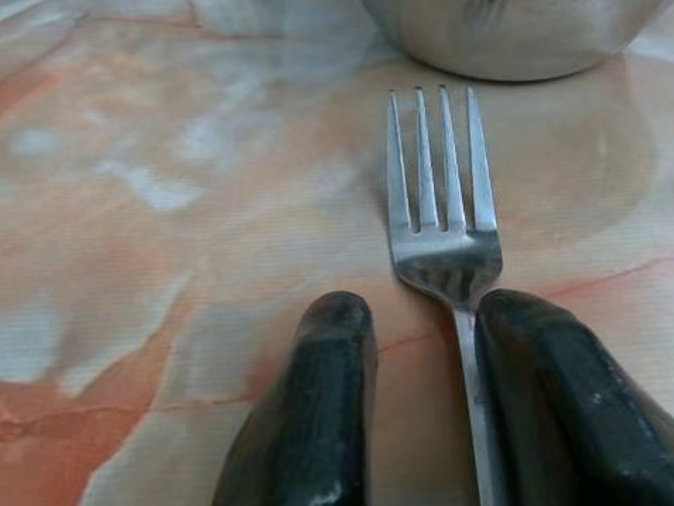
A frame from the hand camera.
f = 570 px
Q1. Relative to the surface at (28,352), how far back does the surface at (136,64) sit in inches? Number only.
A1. 2.6

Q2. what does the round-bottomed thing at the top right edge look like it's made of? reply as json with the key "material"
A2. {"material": "metal"}

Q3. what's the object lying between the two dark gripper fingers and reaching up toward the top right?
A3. a fork

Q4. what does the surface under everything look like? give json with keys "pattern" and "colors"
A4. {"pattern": "marbled", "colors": ["orange", "beige", "grey"]}

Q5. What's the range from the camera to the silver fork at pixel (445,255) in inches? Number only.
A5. 4.7

